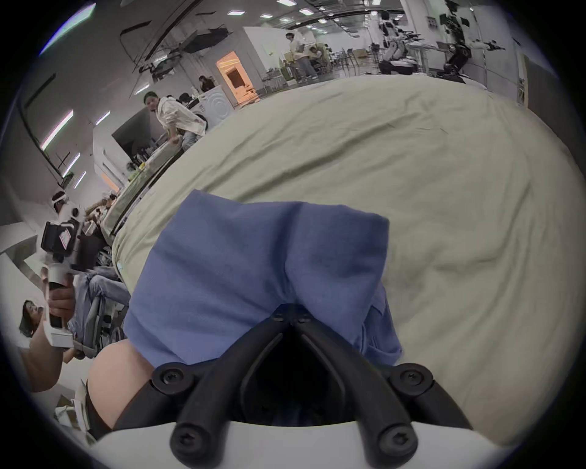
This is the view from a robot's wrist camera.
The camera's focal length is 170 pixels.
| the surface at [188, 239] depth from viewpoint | 12.7 cm |
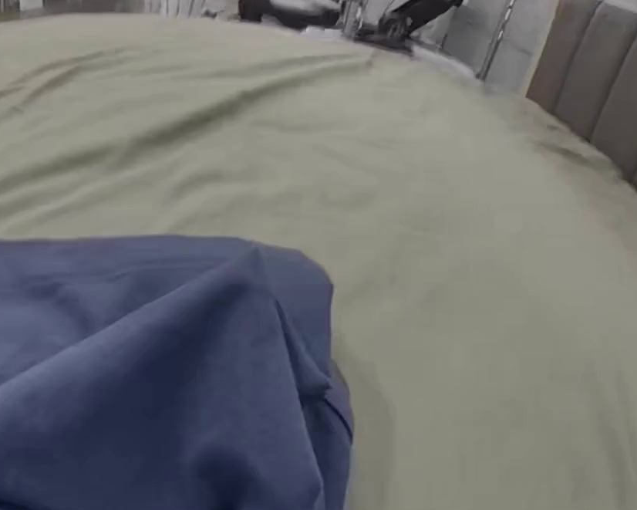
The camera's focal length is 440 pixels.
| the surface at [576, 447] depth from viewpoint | 16.2 cm |
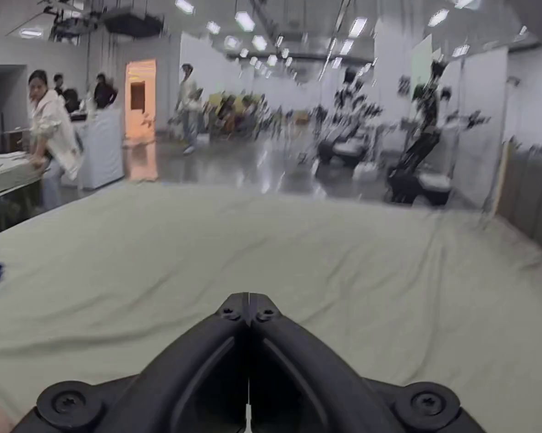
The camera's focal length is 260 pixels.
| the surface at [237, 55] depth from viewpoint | 718.4 cm |
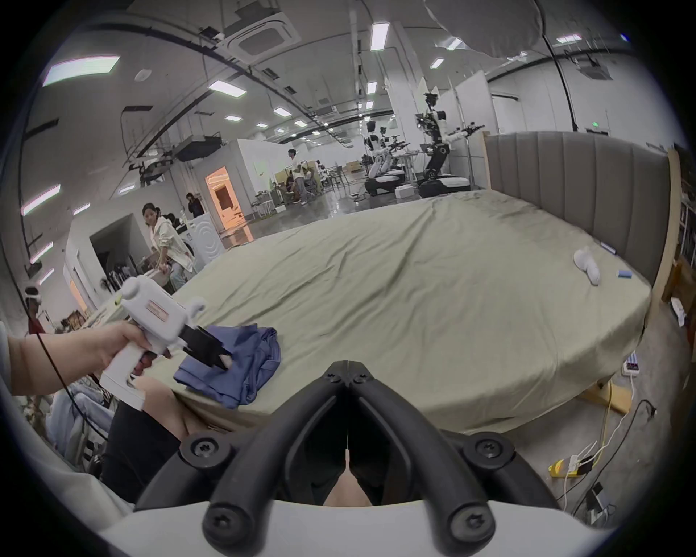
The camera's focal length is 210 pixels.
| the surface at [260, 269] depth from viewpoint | 80.1 cm |
